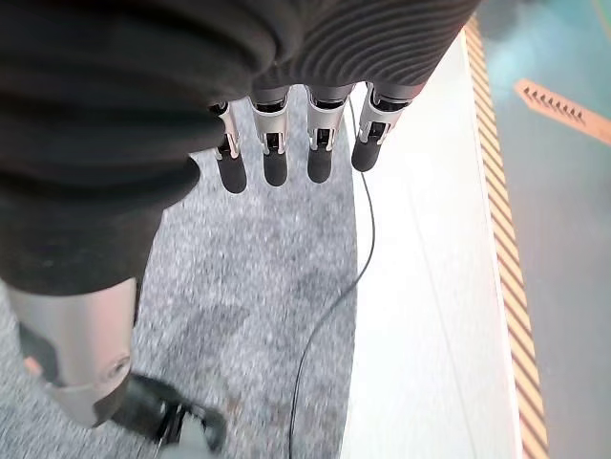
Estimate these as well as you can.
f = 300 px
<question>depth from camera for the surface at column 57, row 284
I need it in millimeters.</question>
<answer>Close to 55 mm.</answer>
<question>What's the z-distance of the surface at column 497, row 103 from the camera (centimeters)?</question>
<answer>I'd say 109.5 cm.</answer>
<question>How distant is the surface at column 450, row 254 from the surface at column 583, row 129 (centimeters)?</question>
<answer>Around 100.3 cm.</answer>
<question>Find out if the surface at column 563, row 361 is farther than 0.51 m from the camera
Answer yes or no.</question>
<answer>Yes</answer>
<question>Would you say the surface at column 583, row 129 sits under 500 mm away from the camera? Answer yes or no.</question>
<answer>No</answer>
